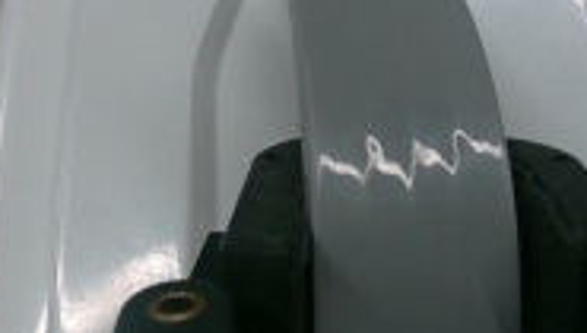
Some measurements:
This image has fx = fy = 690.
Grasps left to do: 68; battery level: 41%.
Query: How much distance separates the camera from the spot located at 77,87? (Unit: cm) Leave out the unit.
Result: 13.8
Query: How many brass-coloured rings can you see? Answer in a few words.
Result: One brass-coloured ring.
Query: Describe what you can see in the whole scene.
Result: A smooth grey curved band runs from the top to the bottom of the view, with a jagged bright reflection across it. Dark parts sit on both sides of it, and the one at the lower left has a brass-coloured ring. Behind them is a glossy pale surface with a bright glare near the bottom left.
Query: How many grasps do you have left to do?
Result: I have 68 grasps left to do.
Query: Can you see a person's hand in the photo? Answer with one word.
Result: No
